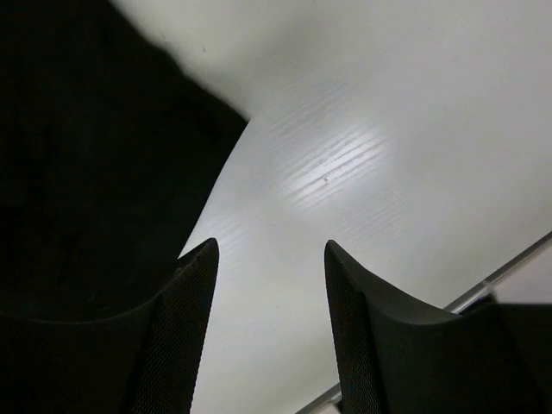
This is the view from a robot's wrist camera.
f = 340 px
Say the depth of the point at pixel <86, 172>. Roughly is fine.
21 cm

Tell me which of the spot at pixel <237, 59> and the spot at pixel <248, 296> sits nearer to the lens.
the spot at pixel <237, 59>

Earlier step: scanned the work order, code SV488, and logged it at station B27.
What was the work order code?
The work order code was SV488.

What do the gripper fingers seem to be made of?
Black plastic or rubber, it seems.

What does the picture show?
Two dark gripper fingers are over a pale, shiny surface, with a large dark shape on the left.

